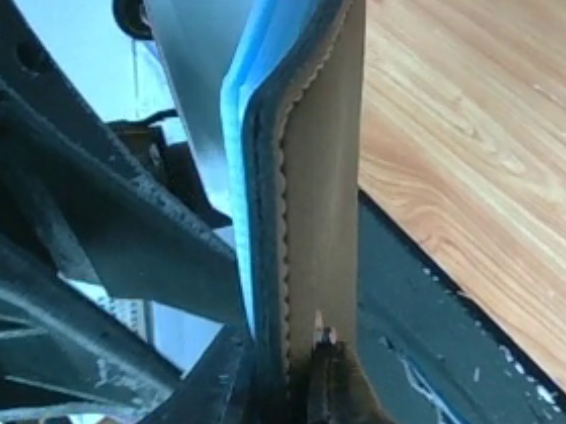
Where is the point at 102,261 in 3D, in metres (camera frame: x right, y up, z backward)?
(-0.043, -0.012, -0.213)

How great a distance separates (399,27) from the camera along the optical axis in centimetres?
42.5

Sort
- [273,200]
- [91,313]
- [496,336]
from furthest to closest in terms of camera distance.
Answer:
[496,336], [91,313], [273,200]

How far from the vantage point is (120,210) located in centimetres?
19.7

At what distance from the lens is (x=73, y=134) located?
0.646ft

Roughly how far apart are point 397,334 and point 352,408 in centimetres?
39.3

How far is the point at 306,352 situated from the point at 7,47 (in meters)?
0.118

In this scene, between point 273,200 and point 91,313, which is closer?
point 273,200

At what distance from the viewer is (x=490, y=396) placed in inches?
16.49

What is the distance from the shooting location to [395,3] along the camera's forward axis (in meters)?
0.423

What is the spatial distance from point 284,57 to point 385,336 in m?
0.409

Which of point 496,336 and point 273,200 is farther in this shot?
point 496,336

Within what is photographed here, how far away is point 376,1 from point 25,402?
302 millimetres

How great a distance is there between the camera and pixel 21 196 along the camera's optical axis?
0.714 feet

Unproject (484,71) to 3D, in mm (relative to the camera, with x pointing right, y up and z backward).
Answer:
(87, 60, -370)

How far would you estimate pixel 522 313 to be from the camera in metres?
0.382

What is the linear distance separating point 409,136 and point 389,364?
0.143 m

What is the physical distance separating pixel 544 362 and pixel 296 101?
30.6 centimetres

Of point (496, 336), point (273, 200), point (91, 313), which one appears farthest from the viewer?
point (496, 336)

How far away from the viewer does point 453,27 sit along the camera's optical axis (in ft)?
1.259

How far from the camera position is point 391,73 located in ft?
1.444

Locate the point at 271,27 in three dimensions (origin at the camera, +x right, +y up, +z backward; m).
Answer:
(-0.001, 0.024, -0.115)
